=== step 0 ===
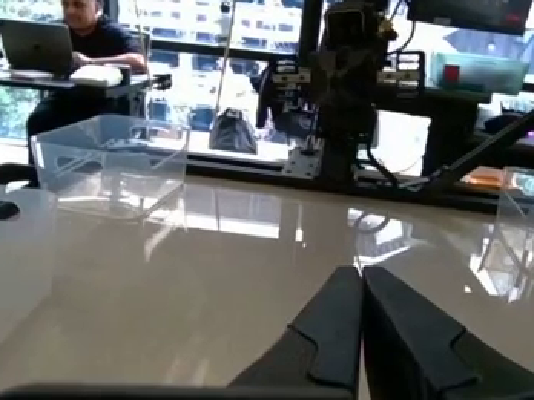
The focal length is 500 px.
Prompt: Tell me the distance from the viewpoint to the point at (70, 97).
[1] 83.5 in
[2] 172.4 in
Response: [1]

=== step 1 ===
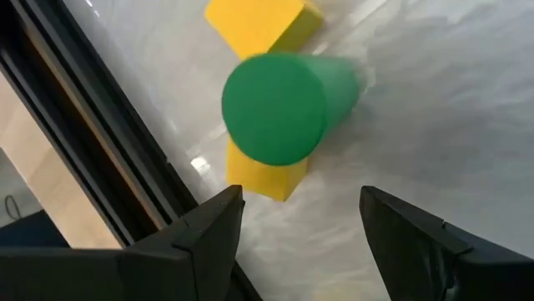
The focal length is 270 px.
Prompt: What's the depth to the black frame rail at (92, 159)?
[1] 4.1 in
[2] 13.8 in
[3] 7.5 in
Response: [3]

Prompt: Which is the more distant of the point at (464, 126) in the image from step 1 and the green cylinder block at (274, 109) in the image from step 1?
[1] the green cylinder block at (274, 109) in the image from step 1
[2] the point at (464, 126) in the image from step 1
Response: [2]

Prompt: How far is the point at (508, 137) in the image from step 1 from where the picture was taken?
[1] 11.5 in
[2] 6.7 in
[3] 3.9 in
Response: [3]

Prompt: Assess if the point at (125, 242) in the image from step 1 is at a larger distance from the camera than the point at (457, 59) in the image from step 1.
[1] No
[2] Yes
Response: [2]

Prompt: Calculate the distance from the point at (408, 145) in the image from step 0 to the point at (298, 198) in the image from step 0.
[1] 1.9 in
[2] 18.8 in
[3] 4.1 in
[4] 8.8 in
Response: [2]

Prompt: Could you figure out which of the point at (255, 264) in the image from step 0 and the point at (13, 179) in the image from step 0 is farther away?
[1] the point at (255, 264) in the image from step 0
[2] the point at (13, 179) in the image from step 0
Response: [2]

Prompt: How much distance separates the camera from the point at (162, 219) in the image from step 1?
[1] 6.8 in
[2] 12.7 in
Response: [1]

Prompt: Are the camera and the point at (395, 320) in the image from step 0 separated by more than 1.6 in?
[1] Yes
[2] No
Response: [1]

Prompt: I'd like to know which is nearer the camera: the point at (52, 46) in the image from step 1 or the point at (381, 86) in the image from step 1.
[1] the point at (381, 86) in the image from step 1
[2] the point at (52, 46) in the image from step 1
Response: [1]

